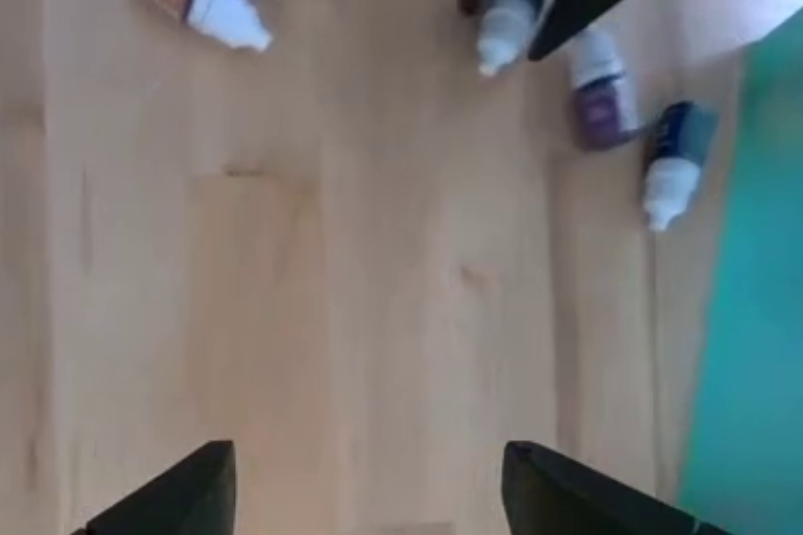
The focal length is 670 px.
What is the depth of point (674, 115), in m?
0.250
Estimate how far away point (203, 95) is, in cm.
22.2
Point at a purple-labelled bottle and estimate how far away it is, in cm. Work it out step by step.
Position in the image: (601, 83)
Edge pixels: (575, 92), (632, 83)
Span in the image = √((632 - 575)² + (92 - 83)²) = 58 px
Real span ≈ 2.0 cm
Depth = focal length × real span / span in the image = 670 × 2.0 / 58 = 23.1 cm
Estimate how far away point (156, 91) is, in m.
0.218
